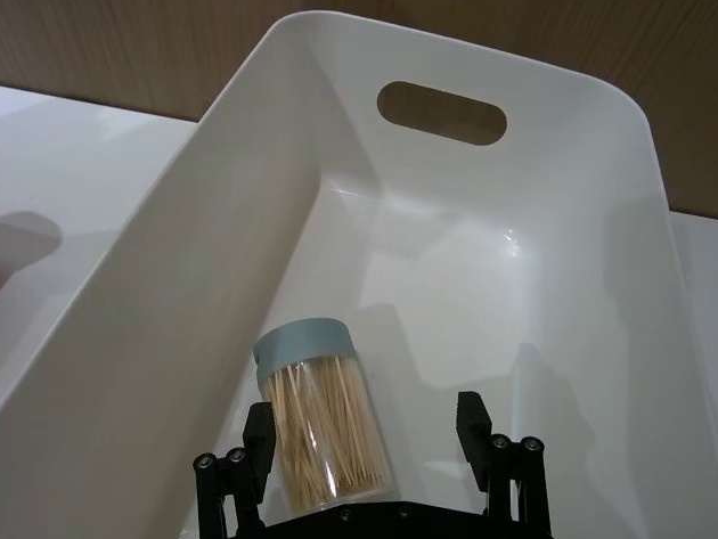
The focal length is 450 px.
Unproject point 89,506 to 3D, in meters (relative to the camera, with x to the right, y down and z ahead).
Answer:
(-0.096, 0.084, 0.157)

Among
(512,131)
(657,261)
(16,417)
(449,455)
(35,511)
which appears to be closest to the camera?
(16,417)

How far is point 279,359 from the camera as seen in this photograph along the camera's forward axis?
206mm

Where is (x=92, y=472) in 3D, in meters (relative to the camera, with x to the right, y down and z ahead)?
(-0.094, 0.072, 0.156)

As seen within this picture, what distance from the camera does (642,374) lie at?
172 mm

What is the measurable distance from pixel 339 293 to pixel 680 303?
151 millimetres

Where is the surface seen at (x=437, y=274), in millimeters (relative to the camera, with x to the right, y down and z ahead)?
(49, 3, 281)

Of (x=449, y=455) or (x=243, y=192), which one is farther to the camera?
(x=449, y=455)

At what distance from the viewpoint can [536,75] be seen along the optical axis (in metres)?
0.242

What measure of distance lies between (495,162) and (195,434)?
231mm

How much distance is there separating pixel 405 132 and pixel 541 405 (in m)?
0.181

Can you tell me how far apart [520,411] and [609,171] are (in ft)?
0.436

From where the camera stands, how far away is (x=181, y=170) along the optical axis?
160 mm

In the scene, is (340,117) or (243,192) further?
(340,117)

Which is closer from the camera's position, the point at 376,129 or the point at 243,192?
the point at 243,192

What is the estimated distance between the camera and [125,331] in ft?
0.505

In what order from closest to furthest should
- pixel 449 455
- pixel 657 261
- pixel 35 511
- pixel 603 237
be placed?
pixel 35 511 → pixel 657 261 → pixel 603 237 → pixel 449 455

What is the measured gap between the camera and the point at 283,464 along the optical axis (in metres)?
0.192

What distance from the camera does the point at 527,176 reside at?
27.7 centimetres

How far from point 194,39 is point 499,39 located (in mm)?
221

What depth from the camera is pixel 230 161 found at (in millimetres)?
183

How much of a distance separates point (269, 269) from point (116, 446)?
0.100m

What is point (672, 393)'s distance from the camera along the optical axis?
16.2 cm
